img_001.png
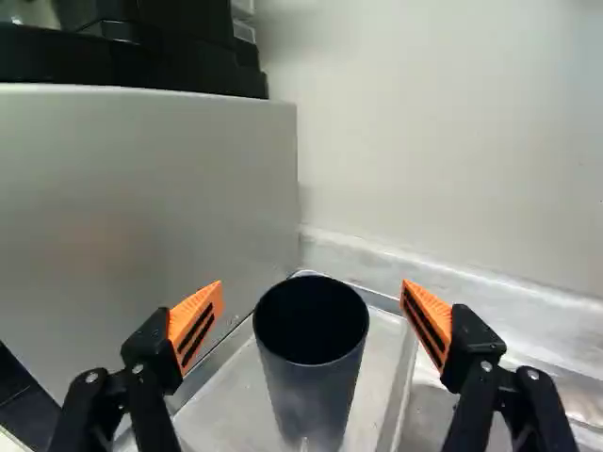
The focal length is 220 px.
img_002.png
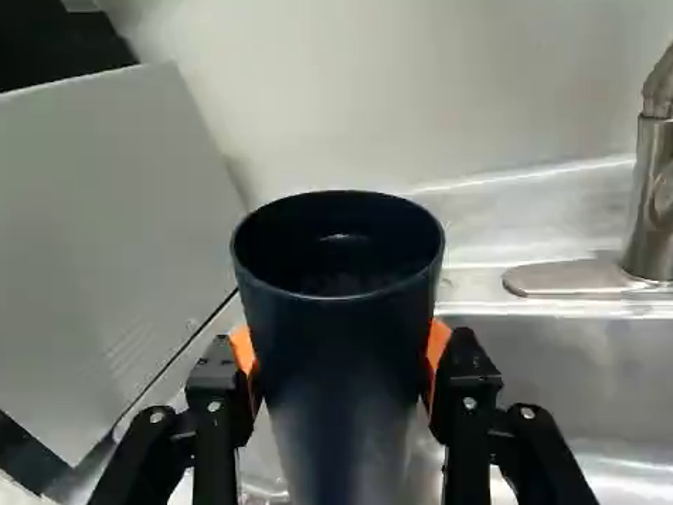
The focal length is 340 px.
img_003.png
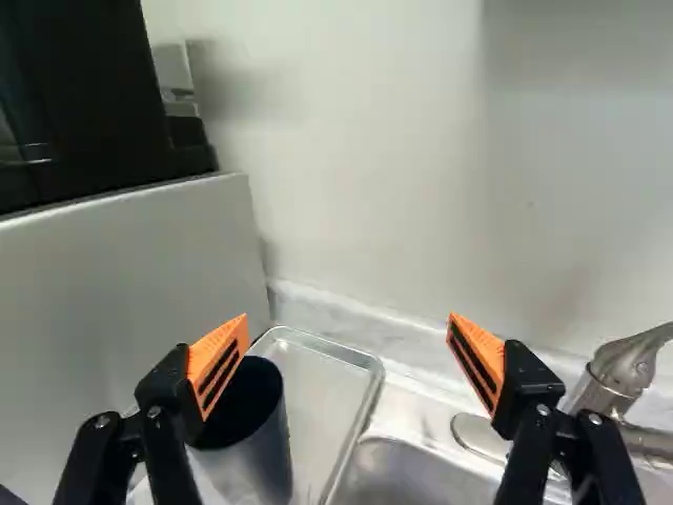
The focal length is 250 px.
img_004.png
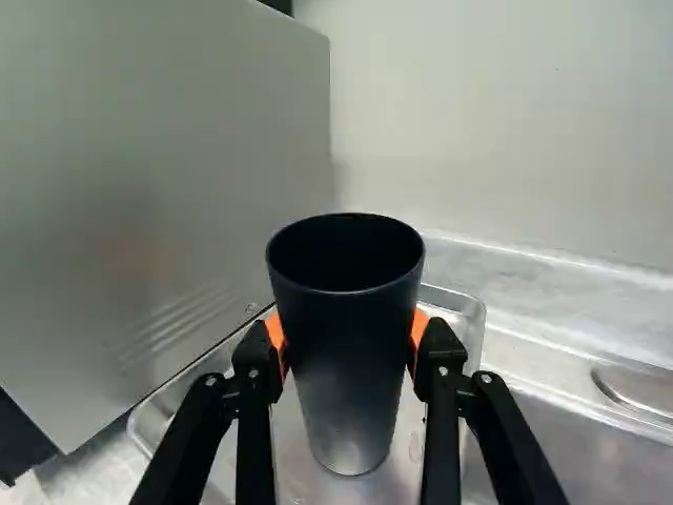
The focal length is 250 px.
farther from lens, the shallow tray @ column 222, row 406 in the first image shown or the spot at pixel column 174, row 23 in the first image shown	the shallow tray @ column 222, row 406 in the first image shown
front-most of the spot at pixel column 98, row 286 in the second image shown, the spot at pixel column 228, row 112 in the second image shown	the spot at pixel column 98, row 286 in the second image shown
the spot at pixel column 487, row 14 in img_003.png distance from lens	9.8 in
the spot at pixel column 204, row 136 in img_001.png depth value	8.5 in
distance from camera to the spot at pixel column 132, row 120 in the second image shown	14.3 in
